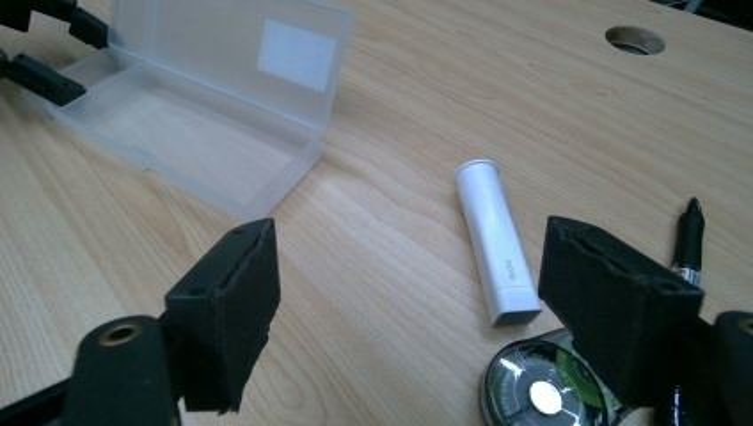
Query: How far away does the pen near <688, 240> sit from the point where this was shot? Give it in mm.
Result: approximately 205 millimetres
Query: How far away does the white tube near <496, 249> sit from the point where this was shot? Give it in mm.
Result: approximately 189 millimetres
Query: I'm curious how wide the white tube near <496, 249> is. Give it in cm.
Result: approximately 2.3 centimetres
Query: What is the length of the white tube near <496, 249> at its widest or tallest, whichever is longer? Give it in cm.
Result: approximately 9.0 centimetres
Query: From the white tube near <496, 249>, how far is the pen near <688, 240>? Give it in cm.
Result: approximately 11.0 centimetres
